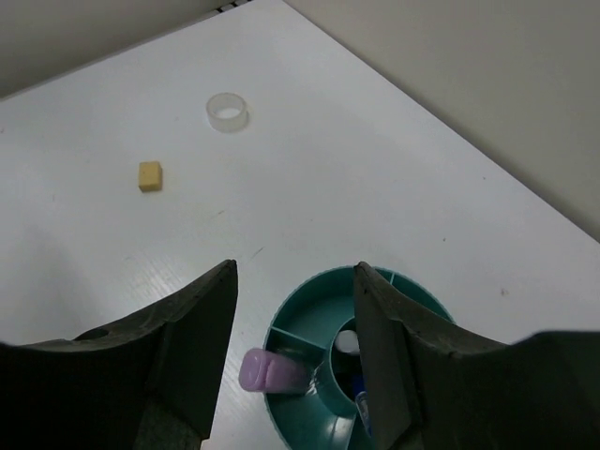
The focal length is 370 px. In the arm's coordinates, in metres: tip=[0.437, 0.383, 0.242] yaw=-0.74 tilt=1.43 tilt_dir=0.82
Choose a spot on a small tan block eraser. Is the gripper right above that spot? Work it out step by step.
Small tan block eraser: pixel (150, 175)
Going straight down, the gripper lands at: (284, 349)
Offset right in the picture: about -0.157 m
Offset up in the picture: about 0.198 m
Picture right, in the arm's axes = (cos(yaw), sin(yaw)) = (cos(-0.74), sin(-0.74)) = (0.738, -0.674)
Picture up, in the arm's axes = (-sin(yaw), cos(yaw)) = (0.674, 0.738)
Move = offset right * picture right + offset up * picture up = -0.157 * (0.738, -0.674) + 0.198 * (0.674, 0.738) = (0.018, 0.252) m
Target = tip + move = (0.437, 0.383) + (0.018, 0.252) = (0.455, 0.635) m
Length of the move = sqrt(0.018^2 + 0.252^2) = 0.253 m
Lined up (within 0.02 m)? 0.253 >= 0.02, so no
